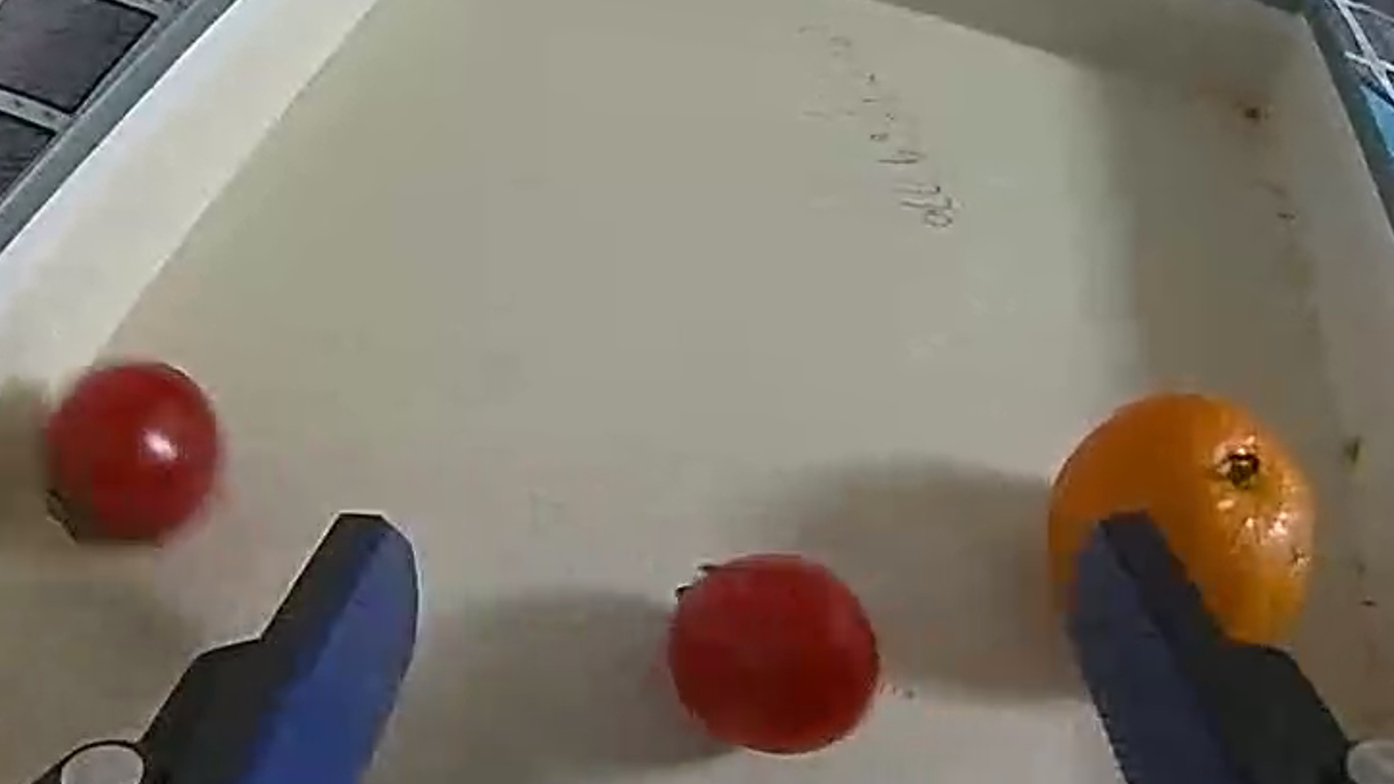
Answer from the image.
(1) If the cherry tomato @ (765, 644) is struck on the side facing toward the orange @ (1204, 469), which way does it get knocked from the camera's view, left or right?
Solution: left
(2) If the photo were rotated 90 degrees clockwise, which would be further right: the cherry tomato @ (765, 644) or the orange @ (1204, 469)?
Solution: the orange
(3) In image coordinates where x increases rightward, what sign, negative or positive, does the horizontal displacement from the orange @ (1204, 469) to the cherry tomato @ (765, 644) have?
Solution: negative
(4) Which of the orange @ (1204, 469) or the cherry tomato @ (765, 644) would a wiper moving downward from the image's top border reach sooner?
Solution: the orange
